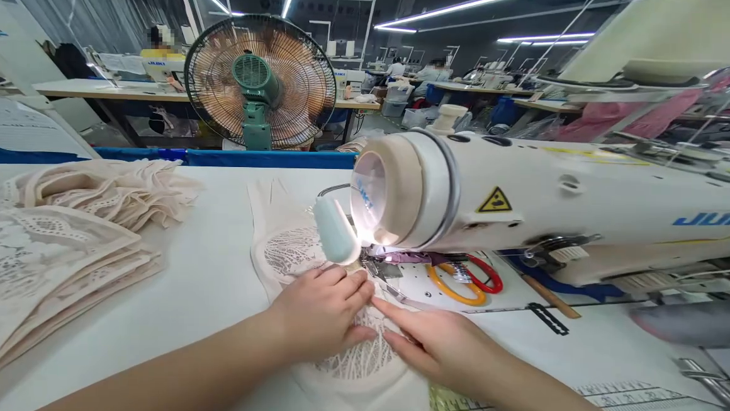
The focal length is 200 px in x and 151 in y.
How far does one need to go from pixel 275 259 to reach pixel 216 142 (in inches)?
83.89

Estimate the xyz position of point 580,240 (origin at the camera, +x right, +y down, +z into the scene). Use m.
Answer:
(0.134, 0.029, 0.167)

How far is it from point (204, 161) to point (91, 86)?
1.43 metres

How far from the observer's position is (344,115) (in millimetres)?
1749

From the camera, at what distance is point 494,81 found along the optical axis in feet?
10.38

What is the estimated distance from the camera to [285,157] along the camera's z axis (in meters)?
0.59

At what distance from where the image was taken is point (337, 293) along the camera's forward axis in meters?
0.22

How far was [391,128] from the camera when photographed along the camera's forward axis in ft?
11.90

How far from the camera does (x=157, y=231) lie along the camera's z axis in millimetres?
245

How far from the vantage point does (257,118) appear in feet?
1.68

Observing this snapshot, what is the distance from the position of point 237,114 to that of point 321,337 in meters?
0.76

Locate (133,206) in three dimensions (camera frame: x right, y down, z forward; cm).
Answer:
(-33.0, 0.3, 21.5)

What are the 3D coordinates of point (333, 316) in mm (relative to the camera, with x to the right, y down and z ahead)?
(-31, 140, 193)

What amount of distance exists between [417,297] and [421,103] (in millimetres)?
4939

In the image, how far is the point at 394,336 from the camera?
0.745ft

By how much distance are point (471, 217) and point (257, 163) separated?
0.62m

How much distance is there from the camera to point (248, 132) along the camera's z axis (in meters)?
0.53
